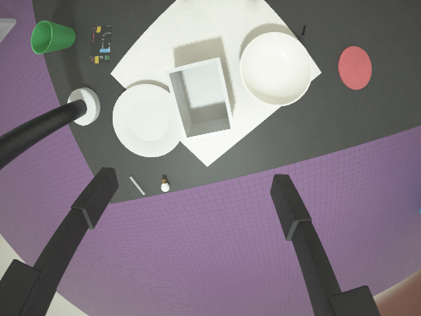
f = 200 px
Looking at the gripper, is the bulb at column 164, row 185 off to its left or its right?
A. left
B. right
A. left
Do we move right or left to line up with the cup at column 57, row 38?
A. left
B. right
A. left
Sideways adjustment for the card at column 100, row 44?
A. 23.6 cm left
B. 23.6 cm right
A. 23.6 cm left
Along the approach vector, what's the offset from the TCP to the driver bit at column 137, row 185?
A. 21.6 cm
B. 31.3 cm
B. 31.3 cm
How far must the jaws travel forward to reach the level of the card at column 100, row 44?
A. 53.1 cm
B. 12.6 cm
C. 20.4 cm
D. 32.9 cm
D. 32.9 cm
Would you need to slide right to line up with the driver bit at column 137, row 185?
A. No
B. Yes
A. No
